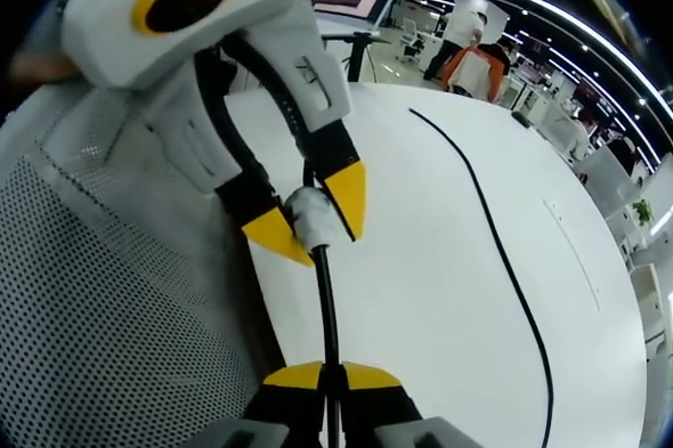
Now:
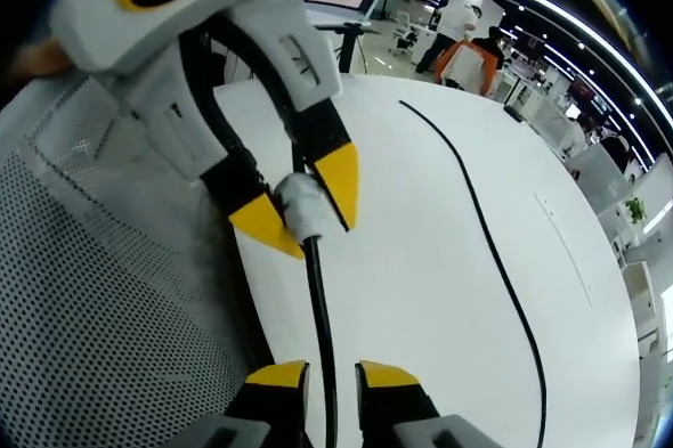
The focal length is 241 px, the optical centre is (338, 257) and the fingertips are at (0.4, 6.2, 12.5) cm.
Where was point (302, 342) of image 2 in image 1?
[313, 344]
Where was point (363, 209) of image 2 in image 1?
[370, 220]
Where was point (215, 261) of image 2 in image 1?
[226, 266]
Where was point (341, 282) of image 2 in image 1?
[350, 287]
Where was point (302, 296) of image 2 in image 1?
[312, 301]
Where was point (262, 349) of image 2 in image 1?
[273, 352]
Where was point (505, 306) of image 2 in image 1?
[514, 311]
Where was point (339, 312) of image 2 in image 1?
[349, 317]
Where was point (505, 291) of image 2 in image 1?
[515, 296]
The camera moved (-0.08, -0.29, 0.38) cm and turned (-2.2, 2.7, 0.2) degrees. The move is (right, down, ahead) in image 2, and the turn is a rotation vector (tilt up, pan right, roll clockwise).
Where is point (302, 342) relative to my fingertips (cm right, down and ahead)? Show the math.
Match in image 1: (313, 344)
Lens distortion: small
Without the rotation = (313, 344) rotated by (2.2, -2.7, -0.2) degrees = (302, 334)
Disparity in y = 334 - 342 = -8 px, too small to triangulate
Depth ~ 19.2 cm
Right of the camera ~ -3.0 cm
Down from the camera ~ 7.1 cm
From the fingertips = (right, down, depth) - fingertips = (-3.0, 7.1, 19.2) - (0.4, 6.2, 12.5) = (-3.4, 0.9, 6.7) cm
Would the fingertips close on that exact spot? no
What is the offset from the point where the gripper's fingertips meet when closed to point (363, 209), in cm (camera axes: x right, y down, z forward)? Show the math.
Match in image 1: (370, 220)
Lens distortion: small
Without the rotation = (370, 220) rotated by (2.2, -2.7, -0.2) degrees = (359, 211)
Disparity in x = 359 - 363 = -4 px, too small to triangulate
Depth ~ 26.7 cm
Right of the camera ~ 2.8 cm
Down from the camera ~ -5.5 cm
From the fingertips = (right, down, depth) - fingertips = (2.8, -5.5, 26.7) - (0.4, 6.2, 12.5) = (2.4, -11.7, 14.2) cm
Would the fingertips close on that exact spot? no
